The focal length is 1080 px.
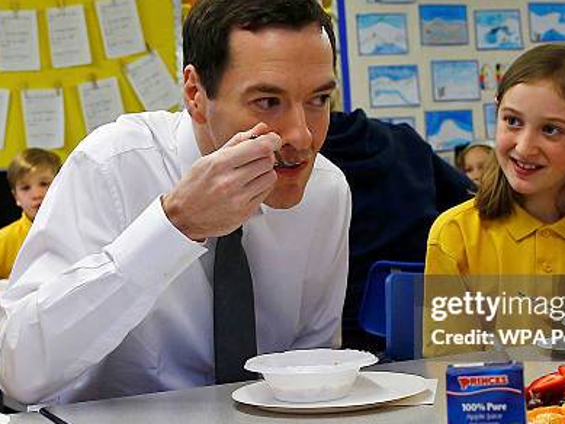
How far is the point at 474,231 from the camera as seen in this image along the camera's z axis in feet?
7.92

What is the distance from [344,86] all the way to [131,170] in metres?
4.99

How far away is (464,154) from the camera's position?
622cm

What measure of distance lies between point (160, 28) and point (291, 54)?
469 cm

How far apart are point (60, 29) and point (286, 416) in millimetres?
4990

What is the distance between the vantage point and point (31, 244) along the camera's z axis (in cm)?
181

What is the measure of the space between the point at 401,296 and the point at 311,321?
0.61 ft

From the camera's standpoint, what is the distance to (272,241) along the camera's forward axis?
1.96 metres

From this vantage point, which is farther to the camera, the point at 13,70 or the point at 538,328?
the point at 13,70

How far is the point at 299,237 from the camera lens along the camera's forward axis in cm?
200

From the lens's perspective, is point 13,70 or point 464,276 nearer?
point 464,276

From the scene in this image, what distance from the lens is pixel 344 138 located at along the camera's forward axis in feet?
11.0

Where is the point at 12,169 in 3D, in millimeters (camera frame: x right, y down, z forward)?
(-1250, -198, 5052)

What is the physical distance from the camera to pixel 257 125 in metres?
1.64

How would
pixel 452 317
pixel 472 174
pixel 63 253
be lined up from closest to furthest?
pixel 63 253, pixel 452 317, pixel 472 174

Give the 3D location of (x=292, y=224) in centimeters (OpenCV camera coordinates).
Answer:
(2, 2, 199)

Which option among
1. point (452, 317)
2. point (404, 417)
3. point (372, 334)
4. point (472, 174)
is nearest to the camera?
point (404, 417)

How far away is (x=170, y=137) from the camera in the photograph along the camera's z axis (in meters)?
1.95

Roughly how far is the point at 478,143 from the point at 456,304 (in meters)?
4.79

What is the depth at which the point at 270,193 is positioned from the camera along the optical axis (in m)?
1.75

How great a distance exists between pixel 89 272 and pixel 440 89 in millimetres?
5604

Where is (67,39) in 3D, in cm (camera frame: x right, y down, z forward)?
(-120, -96, 609)

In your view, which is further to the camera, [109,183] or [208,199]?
[109,183]
